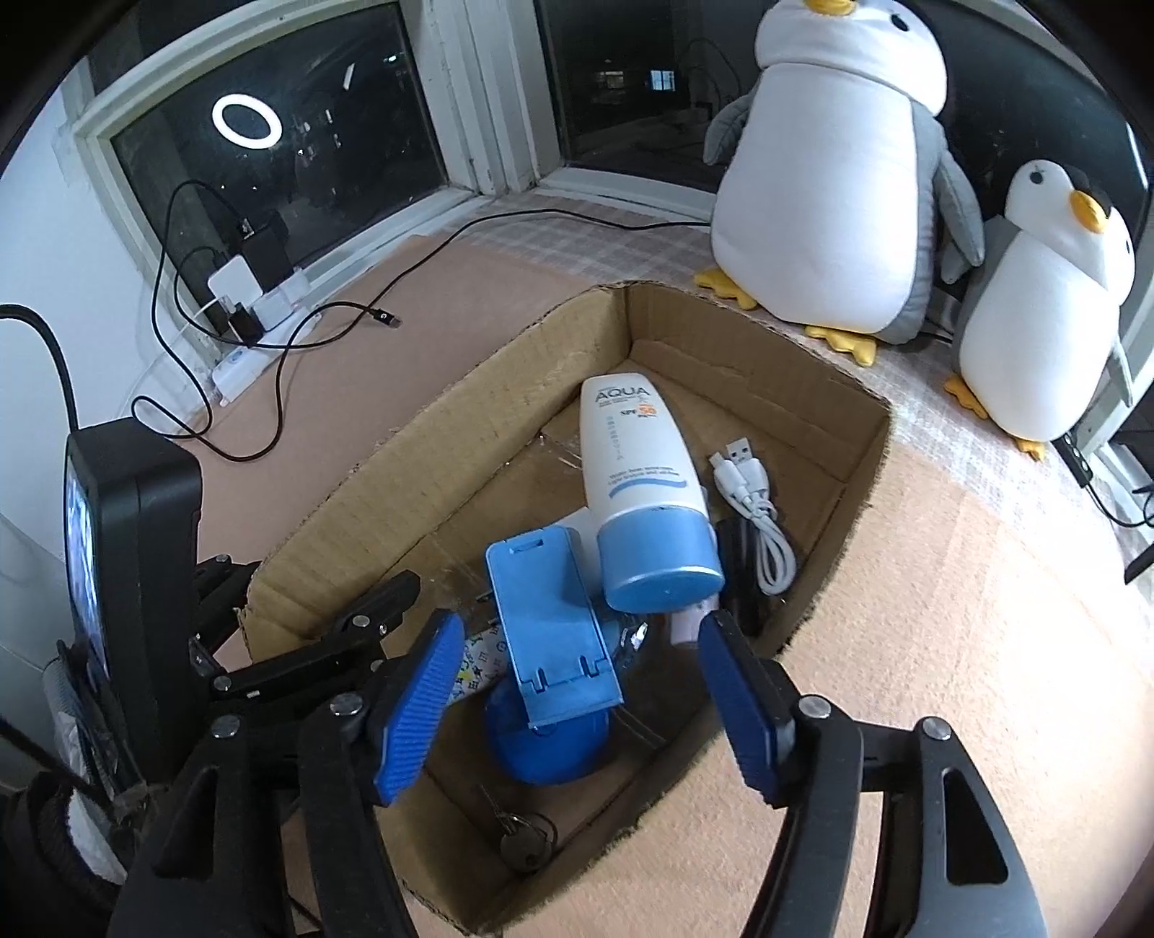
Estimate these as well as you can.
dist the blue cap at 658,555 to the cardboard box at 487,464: 116 millimeters.
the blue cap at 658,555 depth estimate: 147 millimeters.
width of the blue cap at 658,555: 41 millimeters.
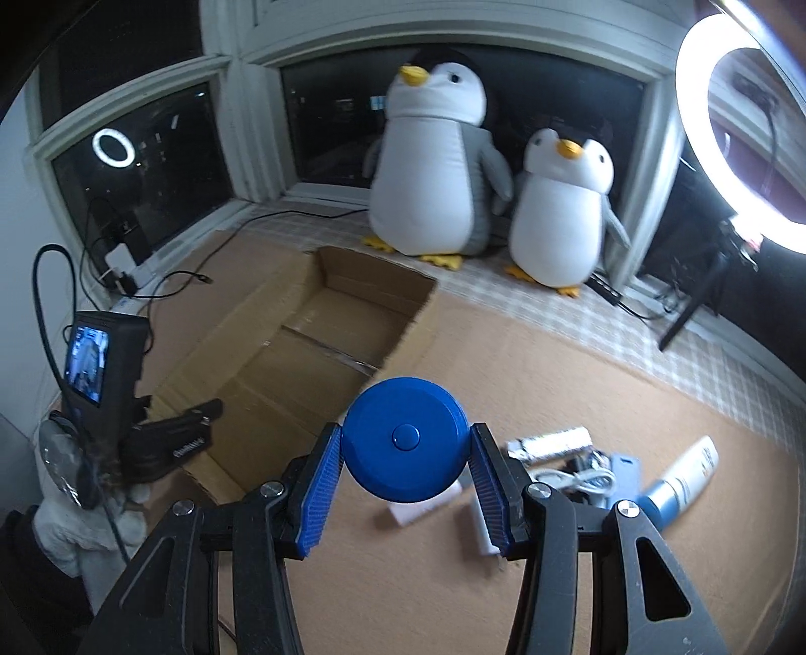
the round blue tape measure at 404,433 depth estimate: 109 millimeters.
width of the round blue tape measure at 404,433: 47 millimeters.
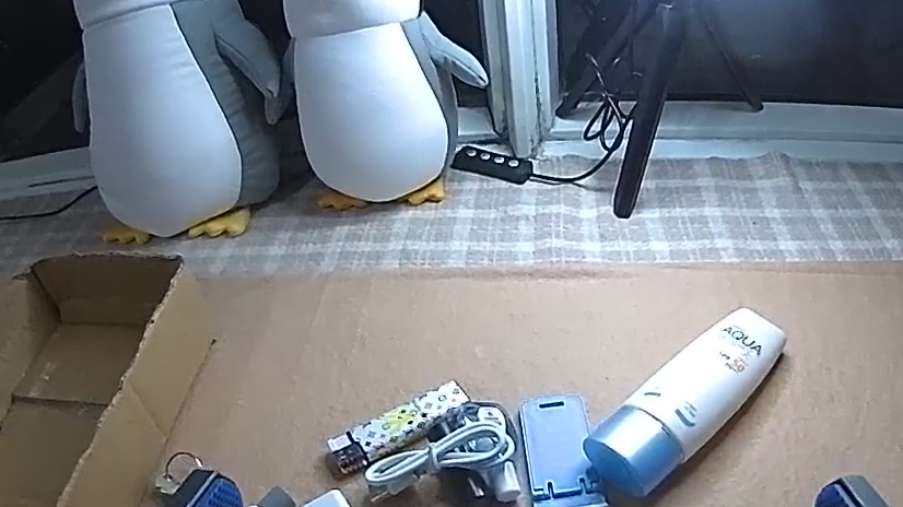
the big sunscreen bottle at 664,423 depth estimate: 321 millimeters.
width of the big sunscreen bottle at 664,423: 43 millimeters.
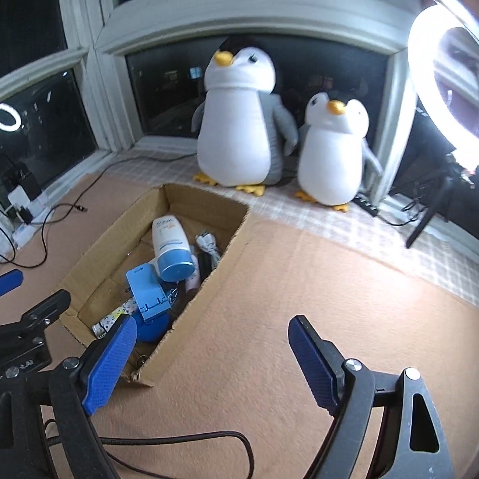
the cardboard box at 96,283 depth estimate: 302 millimeters.
